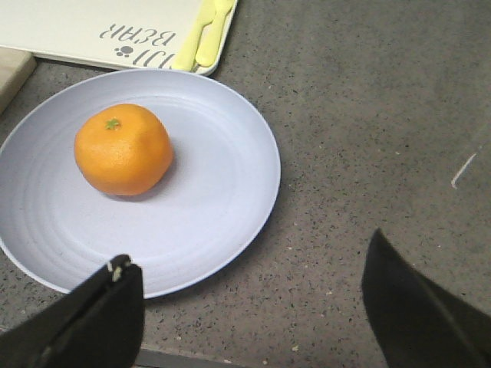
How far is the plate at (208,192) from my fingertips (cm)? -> 21.2 cm
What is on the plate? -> An orange fruit
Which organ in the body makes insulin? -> The pancreas
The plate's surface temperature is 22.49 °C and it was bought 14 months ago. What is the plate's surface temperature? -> The plate's surface temperature is 22.49 °C.
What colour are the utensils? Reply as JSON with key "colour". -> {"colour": "yellow"}
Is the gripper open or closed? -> It is open
